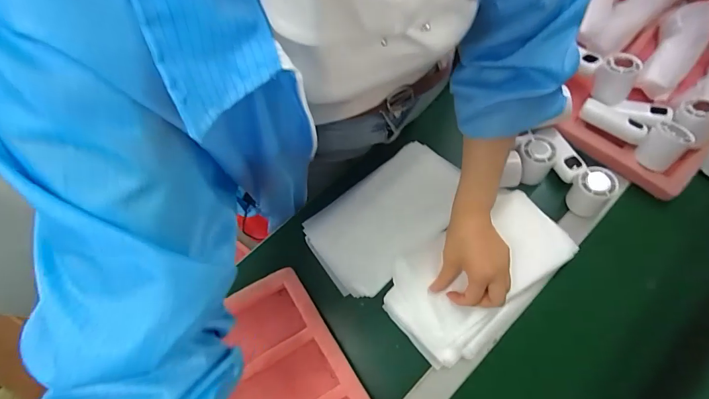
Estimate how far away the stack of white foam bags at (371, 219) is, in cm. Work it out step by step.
Endpoints: (325, 270), (458, 168)
Real span ≈ 25.8 cm
Span in the image = √((458 - 325)² + (270 - 168)²) = 168 px
Focal length ≈ 370 px
Distance from the camera = focal length · real span / span in the image = 370 · 25.8 / 168 = 56.8 cm
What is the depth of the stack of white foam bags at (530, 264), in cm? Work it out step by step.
Endpoints: (407, 336), (539, 207)
Real span ≈ 26.0 cm
Span in the image = √((539 - 407)² + (336 - 207)²) = 185 px
Distance from the camera = focal length · real span / span in the image = 370 · 26.0 / 185 = 52.0 cm
